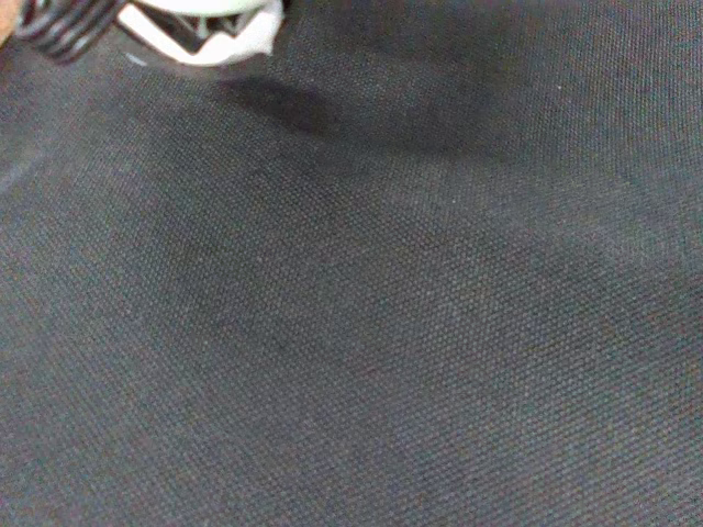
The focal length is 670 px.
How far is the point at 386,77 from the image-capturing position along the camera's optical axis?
0.426 ft

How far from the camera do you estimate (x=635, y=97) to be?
0.127 meters

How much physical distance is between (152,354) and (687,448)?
7.9 centimetres

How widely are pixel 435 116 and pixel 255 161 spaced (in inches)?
1.36

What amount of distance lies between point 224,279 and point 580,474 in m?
0.060

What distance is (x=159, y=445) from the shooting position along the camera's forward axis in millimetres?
96

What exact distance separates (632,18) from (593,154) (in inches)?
1.48

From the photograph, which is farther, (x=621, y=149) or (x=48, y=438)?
(x=621, y=149)

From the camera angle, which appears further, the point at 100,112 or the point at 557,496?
the point at 100,112

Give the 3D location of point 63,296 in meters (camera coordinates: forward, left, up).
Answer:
(0.107, 0.046, -0.005)

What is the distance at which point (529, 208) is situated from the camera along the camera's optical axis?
4.53 inches

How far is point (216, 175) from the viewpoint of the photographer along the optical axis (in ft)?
0.389

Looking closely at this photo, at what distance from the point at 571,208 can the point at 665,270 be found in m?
0.018

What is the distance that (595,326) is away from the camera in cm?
10.4

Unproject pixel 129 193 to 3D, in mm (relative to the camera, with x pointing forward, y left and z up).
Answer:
(116, 39, 12)

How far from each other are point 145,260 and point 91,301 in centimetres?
1.0

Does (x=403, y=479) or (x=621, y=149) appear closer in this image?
(x=403, y=479)

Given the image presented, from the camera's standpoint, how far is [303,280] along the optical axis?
0.355ft

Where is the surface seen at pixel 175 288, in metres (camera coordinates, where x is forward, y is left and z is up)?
(0.108, 0.029, -0.004)

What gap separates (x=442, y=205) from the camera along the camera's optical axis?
0.379 ft

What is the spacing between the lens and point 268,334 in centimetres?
10.4
